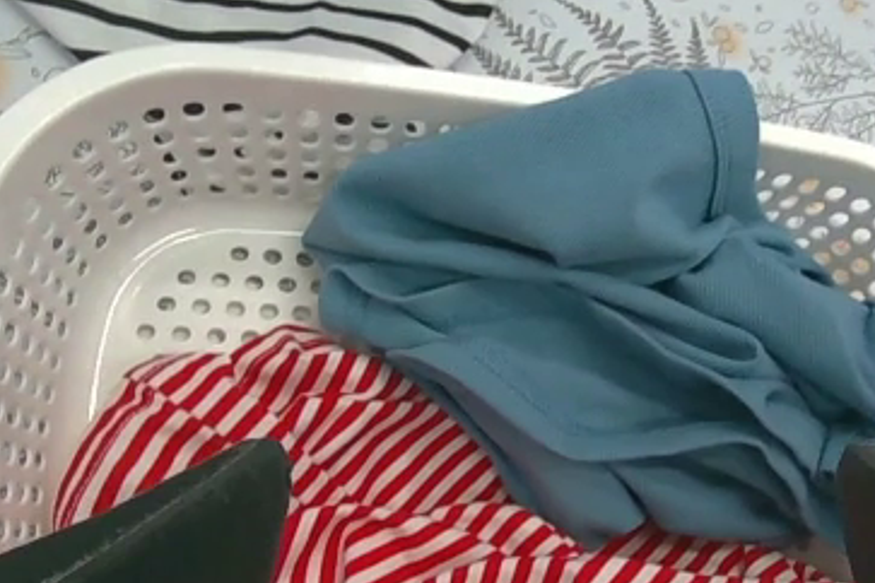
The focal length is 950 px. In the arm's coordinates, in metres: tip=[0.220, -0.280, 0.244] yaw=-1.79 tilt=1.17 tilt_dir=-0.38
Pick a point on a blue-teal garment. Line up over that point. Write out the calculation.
Blue-teal garment: at (574, 271)
Where the gripper would land: (372, 537)
Gap right in the image ≈ 0.058 m
Gap up in the image ≈ 0.089 m
Image right, in the arm's axes = (cos(yaw), sin(yaw)) = (cos(-1.79), sin(-1.79)) = (-0.217, -0.976)
Image up, in the arm's axes = (-sin(yaw), cos(yaw)) = (0.976, -0.217)
Move = gap right · image right + gap up · image up = 0.058 · (-0.217, -0.976) + 0.089 · (0.976, -0.217) = (0.074, -0.076) m
New position = tip + move = (0.220, -0.280) + (0.074, -0.076) = (0.294, -0.356) m
Distance to move = √(0.074² + (-0.076)²) = 0.106 m
Already lined up (within 0.02 m)? 0.106 ≥ 0.02, so no
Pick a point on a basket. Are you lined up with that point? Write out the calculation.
Basket: at (119, 225)
Where the gripper would land: (372, 537)
Gap right in the image ≈ -0.090 m
Gap up in the image ≈ 0.105 m
Image right, in the arm's axes = (cos(yaw), sin(yaw)) = (cos(-1.79), sin(-1.79)) = (-0.217, -0.976)
Image up, in the arm's axes = (-sin(yaw), cos(yaw)) = (0.976, -0.217)
Move = gap right · image right + gap up · image up = -0.090 · (-0.217, -0.976) + 0.105 · (0.976, -0.217) = (0.122, 0.065) m
New position = tip + move = (0.220, -0.280) + (0.122, 0.065) = (0.342, -0.215) m
Distance to move = √(0.122² + 0.065²) = 0.138 m
Lined up (within 0.02 m)? 0.138 ≥ 0.02, so no
